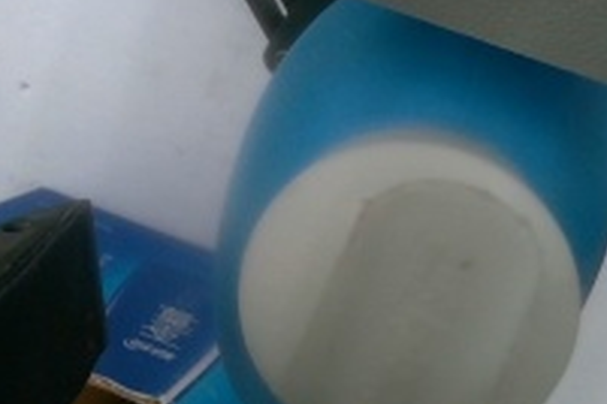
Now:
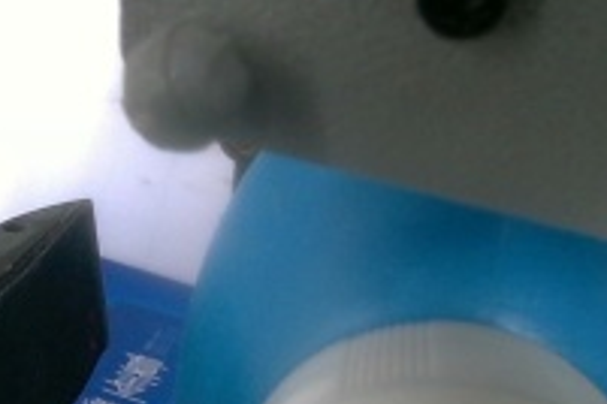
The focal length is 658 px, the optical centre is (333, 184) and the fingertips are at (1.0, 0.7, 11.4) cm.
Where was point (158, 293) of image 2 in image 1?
[183, 256]
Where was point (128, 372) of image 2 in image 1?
[161, 320]
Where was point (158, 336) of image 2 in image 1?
[187, 292]
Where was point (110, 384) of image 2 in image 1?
[146, 329]
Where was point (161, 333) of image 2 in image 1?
[189, 290]
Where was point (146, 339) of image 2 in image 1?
[176, 294]
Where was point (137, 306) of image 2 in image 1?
[166, 265]
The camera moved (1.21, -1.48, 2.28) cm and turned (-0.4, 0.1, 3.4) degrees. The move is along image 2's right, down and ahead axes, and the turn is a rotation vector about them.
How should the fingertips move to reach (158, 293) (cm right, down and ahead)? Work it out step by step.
In image 1: (183, 256)
Lens distortion: small
Corrected for the turn = (183, 256) rotated by (0.4, -0.1, -3.4) degrees = (186, 260)
Shift in y = 260 − 293 = -33 px
Pixels from centre = 260 − 184 = 76 px
Depth = (focal length × move down − pixels from centre × move ahead) ÷ shift = (658 × (-1.48) − 76 × 2.28) ÷ (-33) = (-973.84 − 173.28) ÷ (-33) = -1147.12 ÷ (-33) = 34.8 cm
Right of the camera = (x − centre x) × depth ÷ focal length = (158 − 333) × 34.8 ÷ 658 = -9.3 cm
Down from the camera = (y − centre y) × depth ÷ focal length = (293 − 184) × 34.8 ÷ 658 = 5.8 cm
Offset = (right, down, depth) − fingertips = (-9.3, 5.8, 34.8) − (1.0, 0.7, 11.4) = (-10.3, 5.1, 23.4) cm
If I closed now, would that point be between the fingertips? no
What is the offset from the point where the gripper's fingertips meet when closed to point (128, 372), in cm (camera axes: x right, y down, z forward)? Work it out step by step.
In image 1: (161, 320)
Lens distortion: small
Corrected for the turn = (161, 320) rotated by (0.4, -0.1, -3.4) degrees = (168, 325)
Shift in y = 325 − 372 = -47 px
Pixels from centre = 325 − 184 = 141 px
Depth = (focal length × move down − pixels from centre × move ahead) ÷ shift = (658 × (-1.48) − 141 × 2.28) ÷ (-47) = (-973.84 − 321.48) ÷ (-47) = -1295.32 ÷ (-47) = 27.6 cm
Right of the camera = (x − centre x) × depth ÷ focal length = (128 − 333) × 27.6 ÷ 658 = -8.6 cm
Down from the camera = (y − centre y) × depth ÷ focal length = (372 − 184) × 27.6 ÷ 658 = 7.9 cm
Offset = (right, down, depth) − fingertips = (-8.6, 7.9, 27.6) − (1.0, 0.7, 11.4) = (-9.6, 7.2, 16.2) cm
If I closed now, would that point be between the fingertips? no
